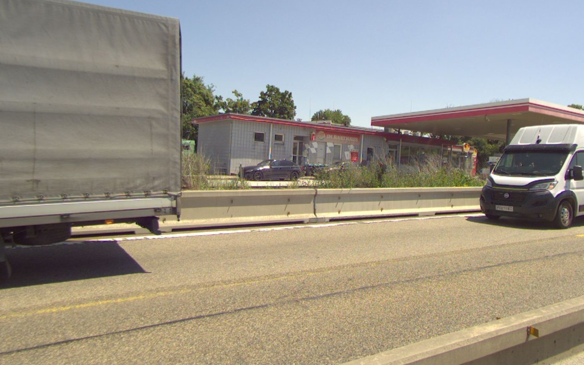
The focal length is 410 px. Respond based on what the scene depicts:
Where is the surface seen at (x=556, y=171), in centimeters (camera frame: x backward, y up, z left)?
(-1103, 28, -688)

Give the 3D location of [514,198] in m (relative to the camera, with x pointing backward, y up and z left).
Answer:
(-11.28, -0.40, -5.94)

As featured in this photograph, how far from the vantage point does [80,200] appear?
4859 mm

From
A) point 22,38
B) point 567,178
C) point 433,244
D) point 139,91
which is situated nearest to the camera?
point 22,38

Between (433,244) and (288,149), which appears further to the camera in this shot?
(288,149)

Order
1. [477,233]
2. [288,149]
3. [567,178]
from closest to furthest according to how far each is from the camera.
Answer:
[477,233] < [567,178] < [288,149]

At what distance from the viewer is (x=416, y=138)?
42.4 metres

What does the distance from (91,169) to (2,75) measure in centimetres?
134

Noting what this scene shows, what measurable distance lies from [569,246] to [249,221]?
250 inches

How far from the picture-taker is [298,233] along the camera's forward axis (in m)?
8.38

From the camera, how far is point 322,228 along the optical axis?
9.12 m

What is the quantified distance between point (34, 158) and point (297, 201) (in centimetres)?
642

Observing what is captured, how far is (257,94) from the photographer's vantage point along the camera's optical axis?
60.7 meters

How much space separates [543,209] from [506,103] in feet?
66.4

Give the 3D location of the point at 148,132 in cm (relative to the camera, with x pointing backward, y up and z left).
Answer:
(-527, 63, 185)

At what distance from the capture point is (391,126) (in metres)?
42.1

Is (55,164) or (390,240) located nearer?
(55,164)

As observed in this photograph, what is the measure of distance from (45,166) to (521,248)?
7640mm

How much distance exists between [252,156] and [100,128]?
2757 cm

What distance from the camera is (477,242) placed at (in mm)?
8153

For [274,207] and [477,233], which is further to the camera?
[274,207]

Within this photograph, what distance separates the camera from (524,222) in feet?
35.5

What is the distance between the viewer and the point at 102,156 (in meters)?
4.97
